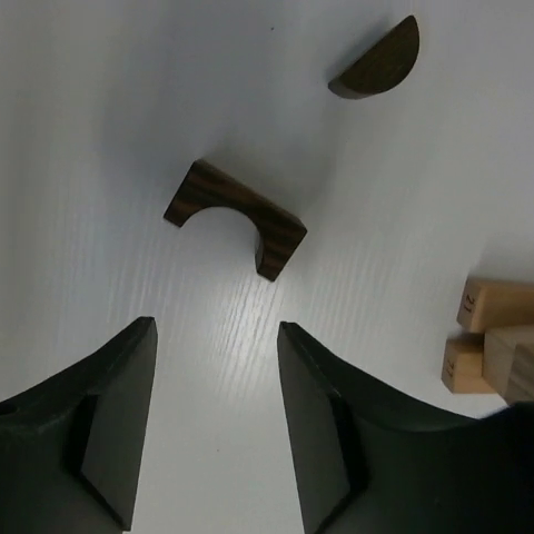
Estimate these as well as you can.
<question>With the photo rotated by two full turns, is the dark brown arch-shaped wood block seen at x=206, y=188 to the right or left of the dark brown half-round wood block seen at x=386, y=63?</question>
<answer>left</answer>
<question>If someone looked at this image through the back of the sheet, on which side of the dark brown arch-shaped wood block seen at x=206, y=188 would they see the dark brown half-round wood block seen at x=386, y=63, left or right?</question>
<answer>left</answer>
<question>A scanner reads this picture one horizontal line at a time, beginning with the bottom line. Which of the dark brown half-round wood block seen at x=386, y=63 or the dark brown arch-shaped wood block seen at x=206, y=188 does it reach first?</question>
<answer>the dark brown arch-shaped wood block</answer>
